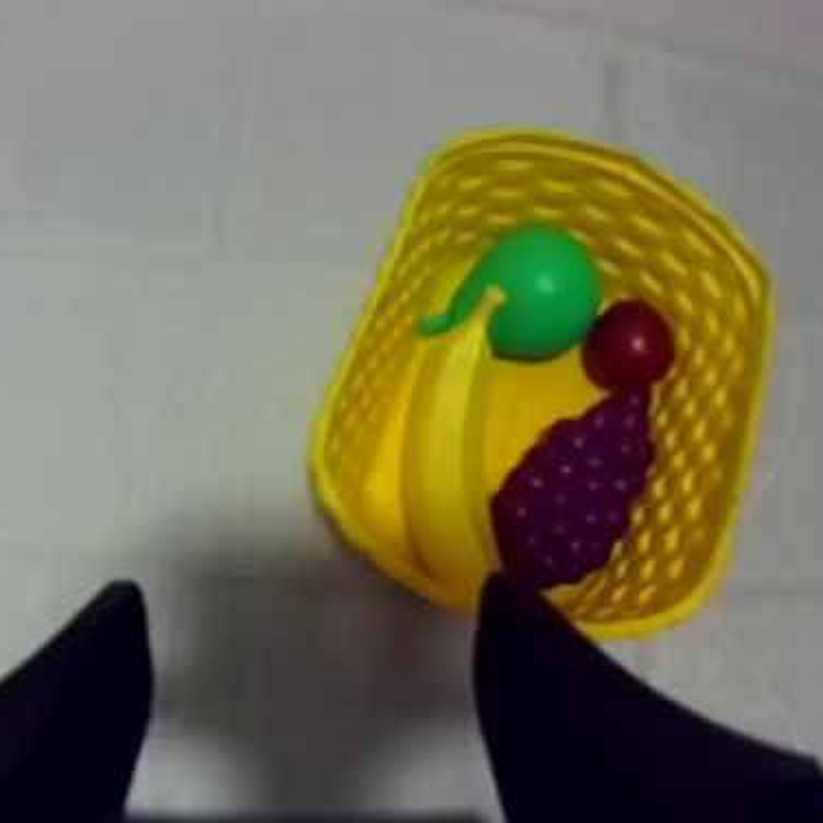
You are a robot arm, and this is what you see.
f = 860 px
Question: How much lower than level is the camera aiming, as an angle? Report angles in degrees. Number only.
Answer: 71

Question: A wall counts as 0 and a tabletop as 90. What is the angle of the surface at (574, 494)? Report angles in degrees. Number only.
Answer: 77

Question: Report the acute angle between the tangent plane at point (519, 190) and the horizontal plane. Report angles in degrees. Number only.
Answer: 82

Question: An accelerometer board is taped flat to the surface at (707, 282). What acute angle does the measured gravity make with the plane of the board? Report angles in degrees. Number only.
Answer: 11

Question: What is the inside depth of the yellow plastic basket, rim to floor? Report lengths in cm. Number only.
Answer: 10.4

